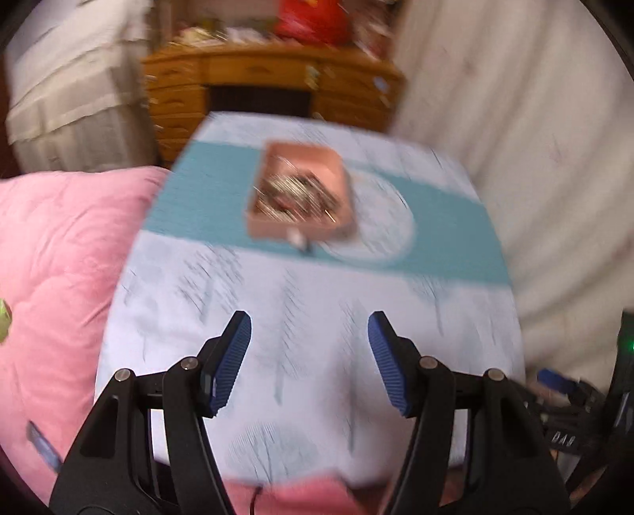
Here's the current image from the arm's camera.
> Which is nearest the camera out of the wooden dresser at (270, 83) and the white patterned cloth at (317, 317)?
the white patterned cloth
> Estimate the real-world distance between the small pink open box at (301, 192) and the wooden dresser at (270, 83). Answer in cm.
83.0 centimetres
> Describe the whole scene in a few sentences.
A black two-fingered gripper with blue pads is held over a table covered with a white and teal cloth printed with trees. A pink open container of small, shiny metallic-looking items sits on the cloth. Pink bedding is on the left, a wooden desk with drawers is at the back, and a pale curtain hangs on the right.
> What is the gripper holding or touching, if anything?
The gripper is open and isn't holding anything.
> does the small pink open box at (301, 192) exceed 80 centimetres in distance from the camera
nope
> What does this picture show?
It shows an open gripper above a cloth-covered table in a room with pink bedding, a wooden desk with drawers and a pale curtain.
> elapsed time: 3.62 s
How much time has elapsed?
The elapsed time is 3.62 s.
